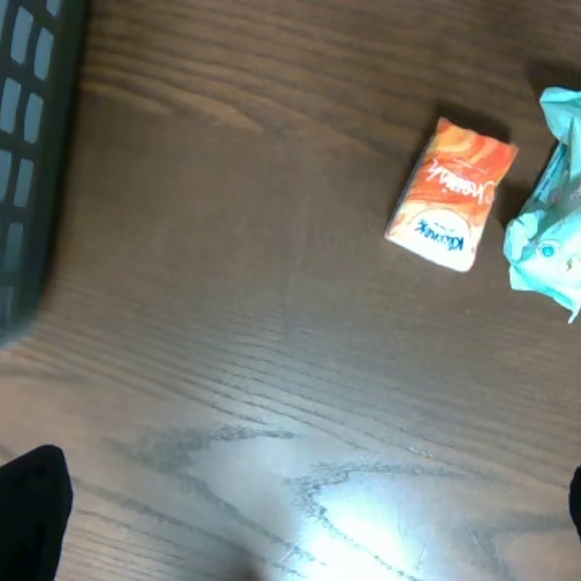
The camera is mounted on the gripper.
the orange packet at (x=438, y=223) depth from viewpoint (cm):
29
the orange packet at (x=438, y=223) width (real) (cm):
5
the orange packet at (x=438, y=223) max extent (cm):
7
